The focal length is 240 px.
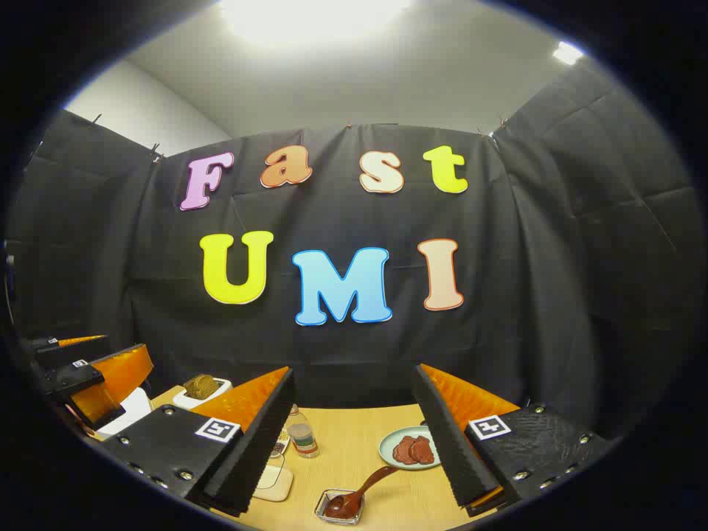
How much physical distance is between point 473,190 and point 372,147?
0.53 m

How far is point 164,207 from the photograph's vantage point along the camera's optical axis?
827 mm

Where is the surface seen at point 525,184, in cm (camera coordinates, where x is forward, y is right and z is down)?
(83.6, 79.0, -43.2)

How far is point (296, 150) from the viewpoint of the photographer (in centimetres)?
100.6

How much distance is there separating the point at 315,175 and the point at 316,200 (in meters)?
0.15

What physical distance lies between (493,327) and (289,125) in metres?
2.70

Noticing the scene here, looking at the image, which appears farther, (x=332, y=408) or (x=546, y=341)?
(x=332, y=408)

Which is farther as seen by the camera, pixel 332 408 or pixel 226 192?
pixel 226 192

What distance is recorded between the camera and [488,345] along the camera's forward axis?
2.659 ft

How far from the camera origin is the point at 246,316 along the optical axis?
0.86m

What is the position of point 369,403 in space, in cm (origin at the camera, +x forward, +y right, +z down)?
(79.6, 5.9, 61.6)

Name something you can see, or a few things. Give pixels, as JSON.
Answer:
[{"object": "small square dish", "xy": [335, 509]}]

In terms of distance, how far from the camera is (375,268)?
0.91 m

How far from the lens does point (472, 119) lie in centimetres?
198.9

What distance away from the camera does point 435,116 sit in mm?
2042

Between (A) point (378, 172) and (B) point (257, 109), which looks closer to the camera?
(A) point (378, 172)

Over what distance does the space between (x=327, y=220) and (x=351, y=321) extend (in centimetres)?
45.8

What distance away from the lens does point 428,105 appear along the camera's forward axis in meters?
1.86
